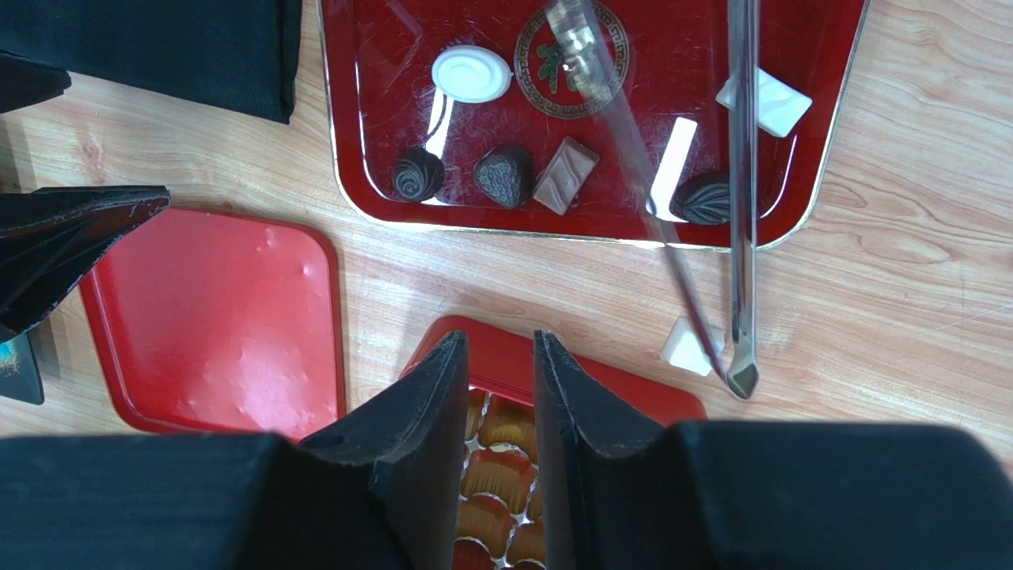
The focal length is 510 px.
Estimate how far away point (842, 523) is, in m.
0.030
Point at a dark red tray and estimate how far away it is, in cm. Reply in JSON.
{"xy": [385, 36], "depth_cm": 25.9}
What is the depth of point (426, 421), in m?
0.083
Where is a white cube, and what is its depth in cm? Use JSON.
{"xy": [786, 104], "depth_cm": 22.6}
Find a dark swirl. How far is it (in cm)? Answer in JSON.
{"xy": [416, 176], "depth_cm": 26.6}
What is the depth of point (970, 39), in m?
0.221
